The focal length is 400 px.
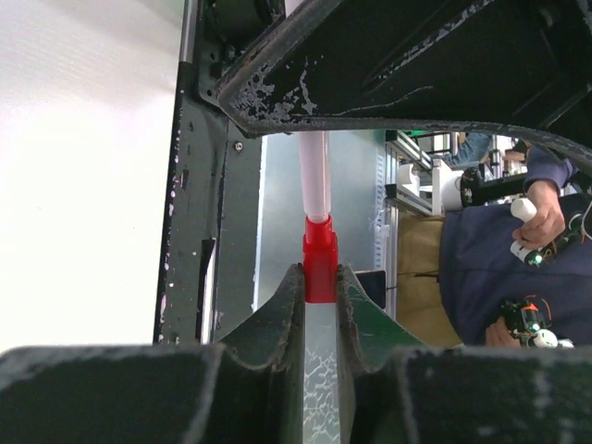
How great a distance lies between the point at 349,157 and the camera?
670 mm

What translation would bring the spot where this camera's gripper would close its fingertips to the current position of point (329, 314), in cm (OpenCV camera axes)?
(4.2, 12.1, 45.1)

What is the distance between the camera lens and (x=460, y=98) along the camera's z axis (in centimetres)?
10.2

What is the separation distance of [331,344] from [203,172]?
13.25 inches

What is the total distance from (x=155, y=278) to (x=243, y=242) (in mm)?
113

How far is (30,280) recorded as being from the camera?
0.919 ft

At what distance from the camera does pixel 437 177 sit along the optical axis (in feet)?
3.239

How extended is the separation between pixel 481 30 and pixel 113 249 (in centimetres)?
31.1

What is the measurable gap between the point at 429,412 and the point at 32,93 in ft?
1.100

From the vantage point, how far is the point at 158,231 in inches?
14.31

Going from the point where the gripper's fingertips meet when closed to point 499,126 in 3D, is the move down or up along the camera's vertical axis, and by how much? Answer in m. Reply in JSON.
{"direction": "up", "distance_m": 0.044}

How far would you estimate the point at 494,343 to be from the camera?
0.803m

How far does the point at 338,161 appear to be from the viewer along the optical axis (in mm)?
636

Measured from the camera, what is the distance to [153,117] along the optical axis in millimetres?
364

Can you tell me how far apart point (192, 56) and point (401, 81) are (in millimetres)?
350

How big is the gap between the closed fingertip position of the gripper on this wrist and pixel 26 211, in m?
0.232

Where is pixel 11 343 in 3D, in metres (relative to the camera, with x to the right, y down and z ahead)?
(-0.184, 0.079, 0.270)

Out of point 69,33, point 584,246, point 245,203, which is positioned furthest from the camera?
point 584,246

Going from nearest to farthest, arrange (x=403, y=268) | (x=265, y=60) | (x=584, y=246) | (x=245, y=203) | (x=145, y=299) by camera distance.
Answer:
(x=265, y=60), (x=145, y=299), (x=245, y=203), (x=584, y=246), (x=403, y=268)

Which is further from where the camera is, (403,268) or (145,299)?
(403,268)

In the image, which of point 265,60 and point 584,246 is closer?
point 265,60

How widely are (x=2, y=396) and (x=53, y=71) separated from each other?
12.84 inches

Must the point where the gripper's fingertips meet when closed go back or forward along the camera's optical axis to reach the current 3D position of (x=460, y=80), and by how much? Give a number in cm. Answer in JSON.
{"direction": "back", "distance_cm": 4.9}

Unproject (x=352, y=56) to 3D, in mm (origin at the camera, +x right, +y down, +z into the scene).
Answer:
(14, -40, 96)

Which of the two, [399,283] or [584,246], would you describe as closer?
[584,246]

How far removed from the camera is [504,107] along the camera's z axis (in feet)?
0.343

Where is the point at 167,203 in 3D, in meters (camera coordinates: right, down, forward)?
(-0.116, -0.016, 0.372)
